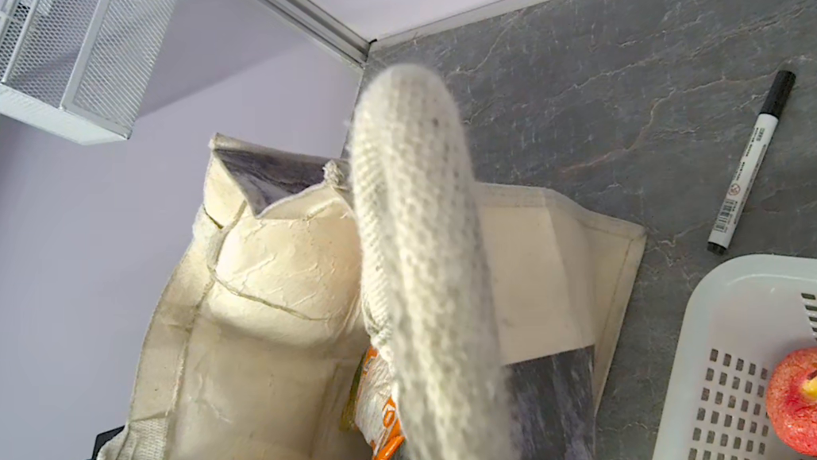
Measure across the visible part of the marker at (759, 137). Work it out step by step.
Actual span: about 13.7 cm
Edge pixels: (714, 252), (787, 70)
Span in the image = sqrt((787 - 714)^2 + (252 - 70)^2) = 196 px
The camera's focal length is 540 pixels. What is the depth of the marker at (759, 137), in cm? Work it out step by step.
Distance from the camera = focal length * actual span / span in the image = 540 * 13.7 / 196 = 37.7 cm
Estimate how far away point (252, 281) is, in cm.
36.8
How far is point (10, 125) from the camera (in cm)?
57.2
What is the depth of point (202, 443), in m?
0.366
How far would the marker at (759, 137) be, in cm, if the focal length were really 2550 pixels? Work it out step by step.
Distance from the camera = focal length * actual span / span in the image = 2550 * 13.7 / 196 = 178.2 cm
